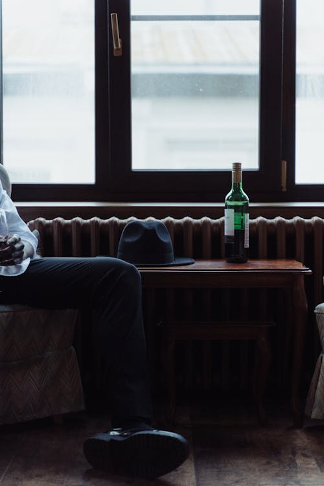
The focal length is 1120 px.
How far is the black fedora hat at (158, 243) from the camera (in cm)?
382.1
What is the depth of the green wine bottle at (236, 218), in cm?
391.5
